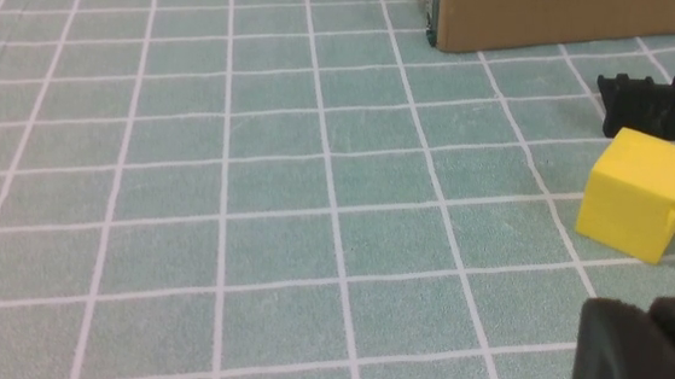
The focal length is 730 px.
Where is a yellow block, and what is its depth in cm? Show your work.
Pixel: (641, 192)
Endpoints: (614, 249), (660, 139)
Apparent span = sqrt((660 - 614)^2 + (249 - 139)^2) = 119 px
Actual span ≈ 5.0 cm
Depth = focal length * actual span / apparent span = 730 * 5.0 / 119 = 30.7 cm
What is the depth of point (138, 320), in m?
0.290
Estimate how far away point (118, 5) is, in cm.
48.4
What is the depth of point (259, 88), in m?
0.414
